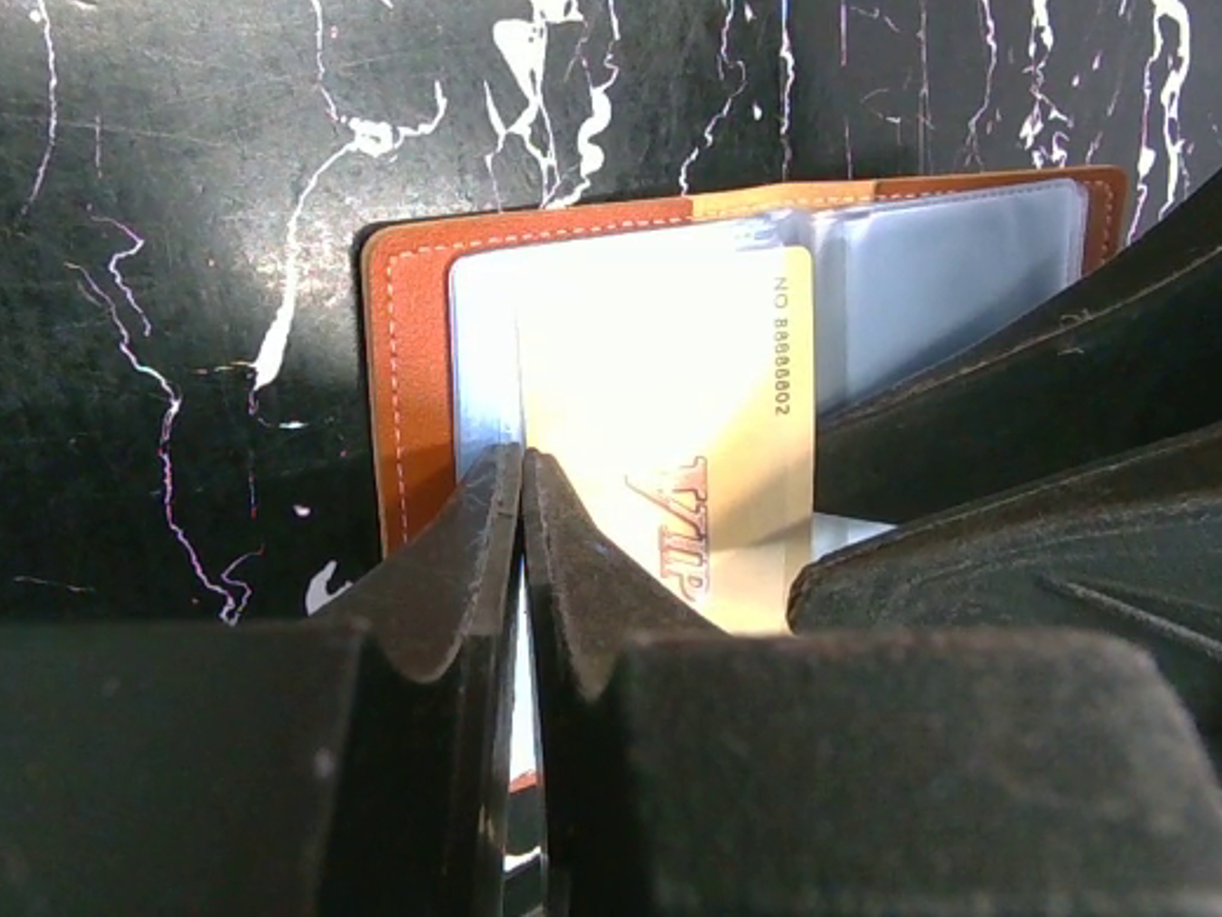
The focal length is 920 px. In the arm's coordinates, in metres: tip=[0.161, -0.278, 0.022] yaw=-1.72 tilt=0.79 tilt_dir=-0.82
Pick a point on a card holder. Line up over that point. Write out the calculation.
Card holder: at (410, 257)
Spot straight below the gripper: (492, 455)
Gap right in the picture ≈ -0.015 m
Gap up in the picture ≈ 0.035 m
Picture right, in the arm's axes = (cos(yaw), sin(yaw)) = (cos(-1.72), sin(-1.72)) = (-0.149, -0.989)
Picture up, in the arm's axes = (-sin(yaw), cos(yaw)) = (0.989, -0.149)
Move = gap right × picture right + gap up × picture up = -0.015 × (-0.149, -0.989) + 0.035 × (0.989, -0.149) = (0.037, 0.010) m
New position = tip + move = (0.161, -0.278) + (0.037, 0.010) = (0.198, -0.268) m
Distance to move = √(0.037² + 0.010²) = 0.038 m
Lined up already (within 0.02 m)? 0.038 ≥ 0.02, so no
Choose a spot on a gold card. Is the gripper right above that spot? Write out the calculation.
Gold card: at (666, 365)
Spot straight below the gripper: (492, 455)
Gap right in the picture ≈ 0.026 m
Gap up in the picture ≈ 0.015 m
Picture right, in the arm's axes = (cos(yaw), sin(yaw)) = (cos(-1.72), sin(-1.72)) = (-0.149, -0.989)
Picture up, in the arm's axes = (-sin(yaw), cos(yaw)) = (0.989, -0.149)
Move = gap right × picture right + gap up × picture up = 0.026 × (-0.149, -0.989) + 0.015 × (0.989, -0.149) = (0.011, -0.028) m
New position = tip + move = (0.161, -0.278) + (0.011, -0.028) = (0.172, -0.306) m
Distance to move = √(0.011² + (-0.028)²) = 0.030 m
Lined up (within 0.02 m)? 0.030 ≥ 0.02, so no
